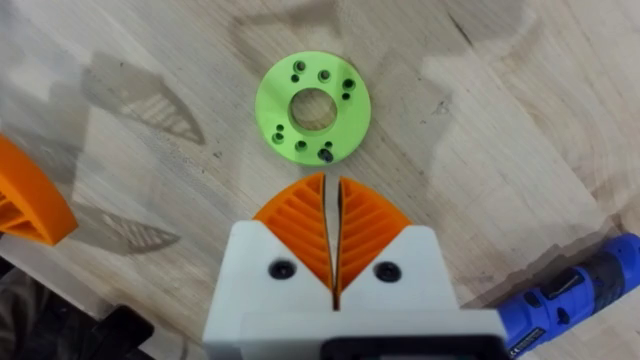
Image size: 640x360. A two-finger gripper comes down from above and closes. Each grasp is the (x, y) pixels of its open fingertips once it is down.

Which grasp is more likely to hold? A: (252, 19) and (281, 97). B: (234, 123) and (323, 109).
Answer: B

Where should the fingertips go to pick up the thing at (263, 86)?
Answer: [[245, 89], [308, 107]]

